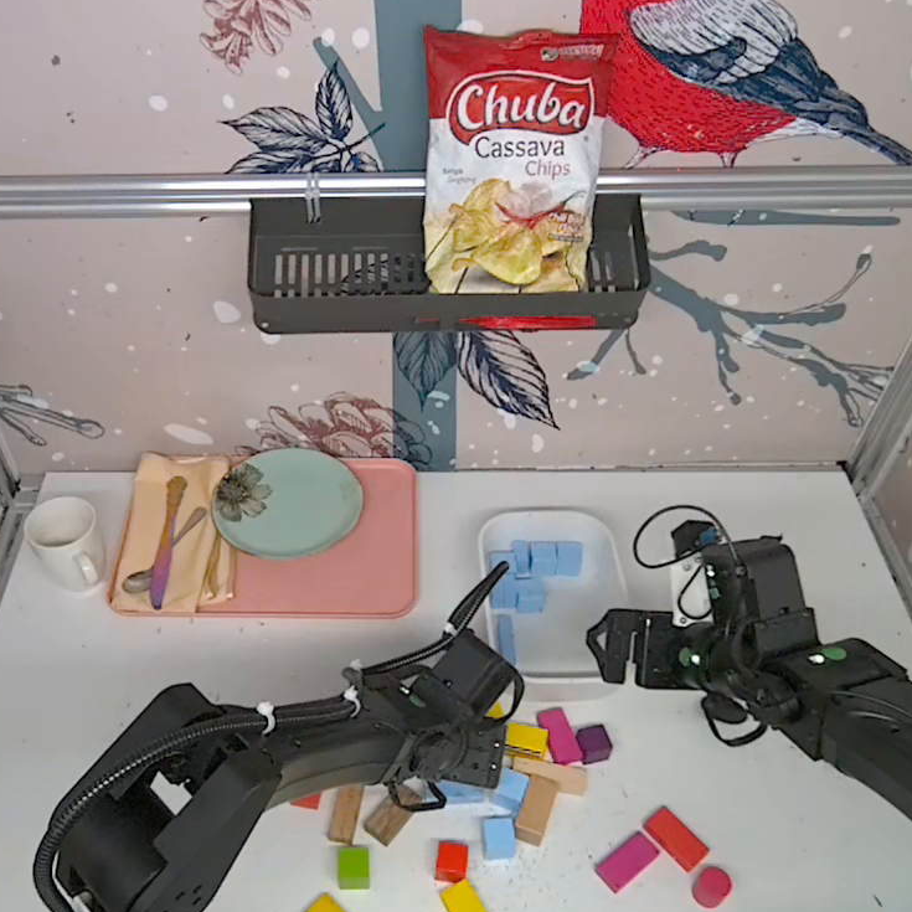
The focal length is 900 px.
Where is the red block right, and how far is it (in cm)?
(690, 853), 88.8 cm
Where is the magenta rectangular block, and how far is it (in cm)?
(624, 865), 88.5 cm
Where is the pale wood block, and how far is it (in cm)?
(567, 778), 93.6 cm
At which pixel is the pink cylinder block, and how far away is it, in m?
(711, 885), 0.859 m
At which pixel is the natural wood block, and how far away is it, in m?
(539, 805), 0.911 m
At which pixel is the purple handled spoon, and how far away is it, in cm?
(159, 580), 110.6 cm
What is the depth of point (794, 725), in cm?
61.5
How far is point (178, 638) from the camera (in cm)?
107.0
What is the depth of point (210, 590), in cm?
108.1
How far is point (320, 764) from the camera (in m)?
0.588
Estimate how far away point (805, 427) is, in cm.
121.6
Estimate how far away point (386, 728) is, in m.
0.655
